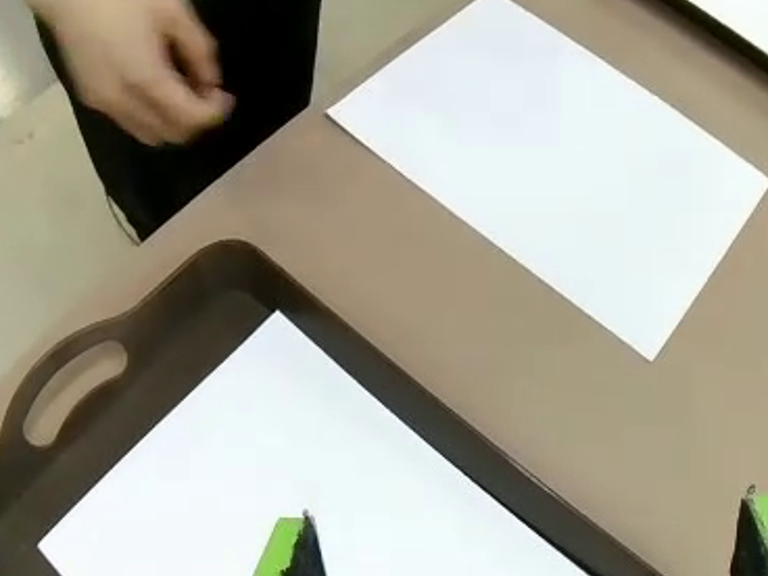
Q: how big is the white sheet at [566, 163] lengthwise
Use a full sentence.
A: Physically, the white sheet at [566, 163] is about 0.291 m in length.
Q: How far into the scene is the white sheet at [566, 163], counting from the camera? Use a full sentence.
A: From where the picture was taken, the white sheet at [566, 163] is about 0.563 m away.
